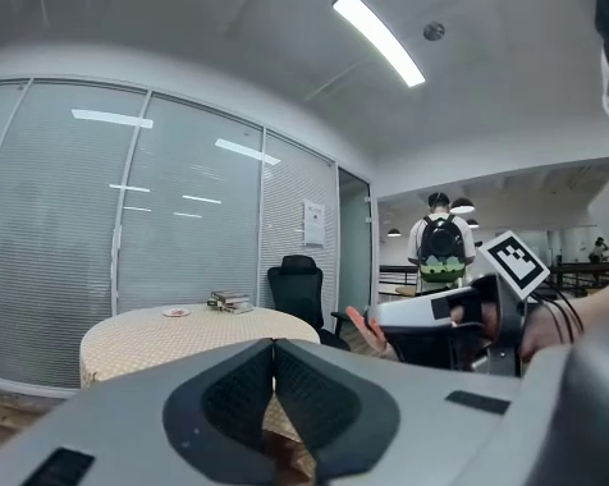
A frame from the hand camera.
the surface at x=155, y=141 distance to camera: 41.9 inches
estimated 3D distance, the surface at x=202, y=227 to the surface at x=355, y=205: 94.8 inches
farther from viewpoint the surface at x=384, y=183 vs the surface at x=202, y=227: the surface at x=384, y=183
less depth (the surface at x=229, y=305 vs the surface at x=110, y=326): the surface at x=110, y=326
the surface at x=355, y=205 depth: 121.2 inches
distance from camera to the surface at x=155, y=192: 42.2 inches
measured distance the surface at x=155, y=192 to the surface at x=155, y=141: 16.2 inches
